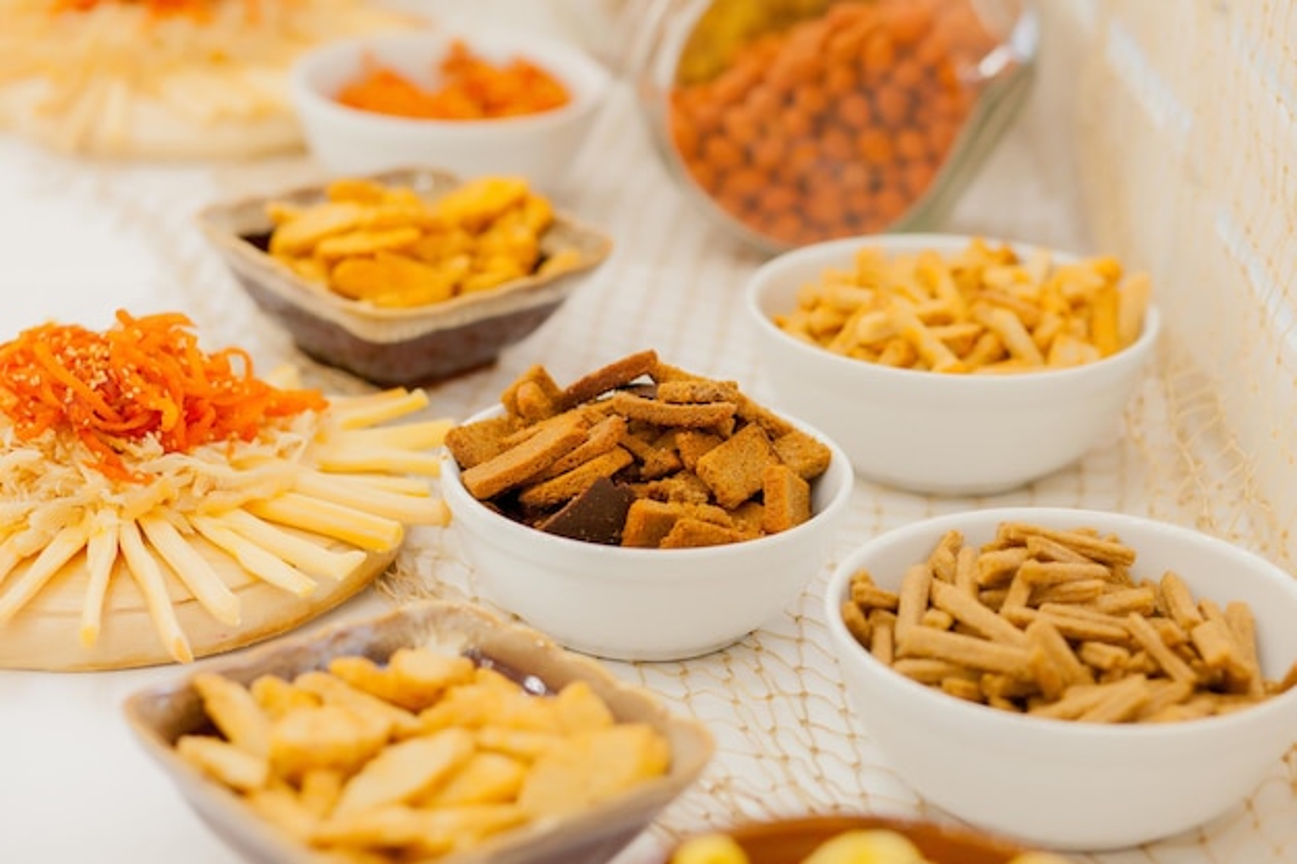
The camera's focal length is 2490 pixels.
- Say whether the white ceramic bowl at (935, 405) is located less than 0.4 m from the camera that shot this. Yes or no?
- no
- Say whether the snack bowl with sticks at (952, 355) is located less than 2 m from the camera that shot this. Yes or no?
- yes
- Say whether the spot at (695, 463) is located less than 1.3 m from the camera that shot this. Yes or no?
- yes
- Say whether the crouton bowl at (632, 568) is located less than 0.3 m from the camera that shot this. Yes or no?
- no
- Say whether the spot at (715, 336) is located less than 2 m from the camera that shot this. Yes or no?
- yes
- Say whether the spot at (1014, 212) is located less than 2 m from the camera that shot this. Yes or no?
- yes
